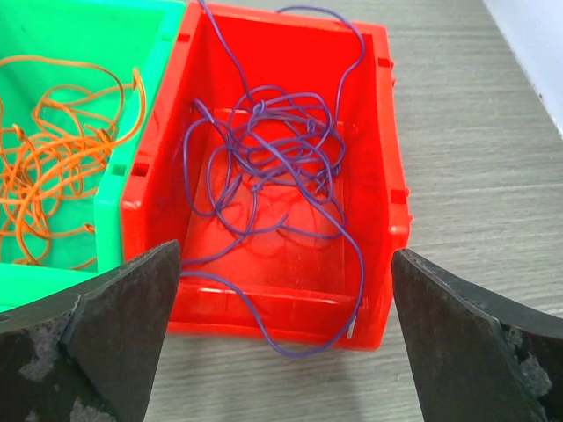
<question>Which is the more faraway one, the spot at 464,285 or the spot at 500,183?</question>
<answer>The spot at 500,183 is farther.</answer>
<question>distance camera the spot at 33,149</question>
<answer>I'd say 229 millimeters.</answer>
<question>Length of the straight line joining the spot at 11,178 and the spot at 33,149?</question>
<answer>I get 21 millimeters.</answer>
<question>How much is the distance from the spot at 464,285 to the spot at 444,60?</question>
<answer>I'd say 306 millimeters.</answer>
